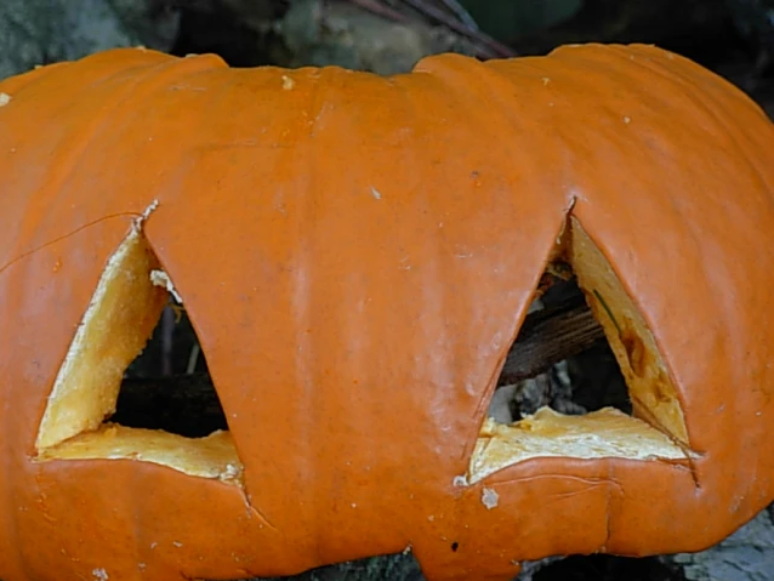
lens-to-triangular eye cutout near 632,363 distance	42.2 cm.
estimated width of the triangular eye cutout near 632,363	6.0 cm.
